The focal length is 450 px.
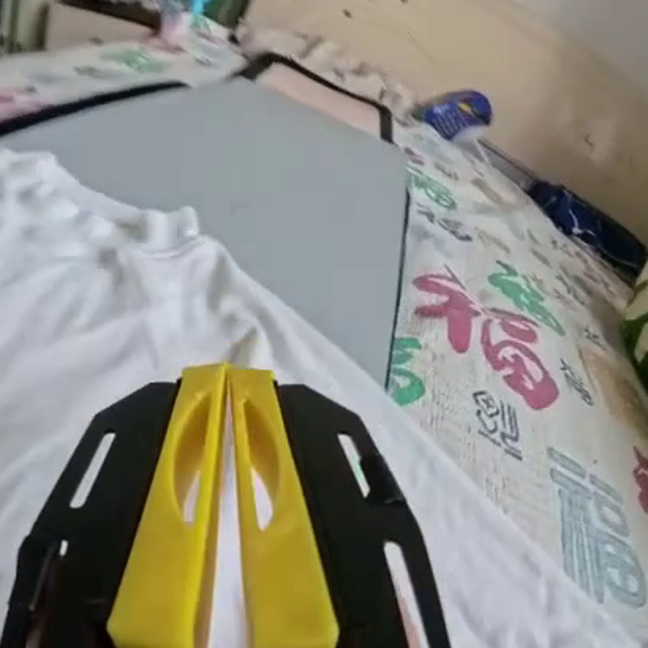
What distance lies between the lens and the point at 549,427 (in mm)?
587

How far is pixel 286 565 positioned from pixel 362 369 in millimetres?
406

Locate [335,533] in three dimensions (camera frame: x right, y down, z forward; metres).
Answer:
(0.003, 0.036, 0.074)

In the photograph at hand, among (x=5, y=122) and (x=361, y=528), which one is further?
(x=5, y=122)

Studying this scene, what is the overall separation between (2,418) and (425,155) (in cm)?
158.4

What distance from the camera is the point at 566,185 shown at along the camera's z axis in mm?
2299

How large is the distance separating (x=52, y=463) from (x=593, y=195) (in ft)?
9.10

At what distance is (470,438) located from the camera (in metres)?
0.48

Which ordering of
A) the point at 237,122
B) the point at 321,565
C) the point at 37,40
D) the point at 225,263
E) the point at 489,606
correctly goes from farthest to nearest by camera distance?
the point at 37,40, the point at 237,122, the point at 225,263, the point at 489,606, the point at 321,565

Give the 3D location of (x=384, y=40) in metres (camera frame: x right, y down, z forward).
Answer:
(0.370, -1.477, 2.140)

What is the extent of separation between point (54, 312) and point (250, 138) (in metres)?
0.68

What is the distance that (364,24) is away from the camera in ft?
6.94

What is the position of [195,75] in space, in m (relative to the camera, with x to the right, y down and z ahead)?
(-0.359, -0.771, 1.235)

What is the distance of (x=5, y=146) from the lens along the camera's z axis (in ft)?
1.67

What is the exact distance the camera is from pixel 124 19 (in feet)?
5.54

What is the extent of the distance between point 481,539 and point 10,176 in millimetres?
632

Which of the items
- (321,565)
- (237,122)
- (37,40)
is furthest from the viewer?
(37,40)

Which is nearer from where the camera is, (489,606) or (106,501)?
(106,501)

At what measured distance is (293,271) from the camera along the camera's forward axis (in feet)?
1.82

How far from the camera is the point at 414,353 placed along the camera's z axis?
0.55m

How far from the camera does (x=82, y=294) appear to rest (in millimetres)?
351

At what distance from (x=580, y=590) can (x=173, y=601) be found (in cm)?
51.7

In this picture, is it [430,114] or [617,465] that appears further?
[430,114]
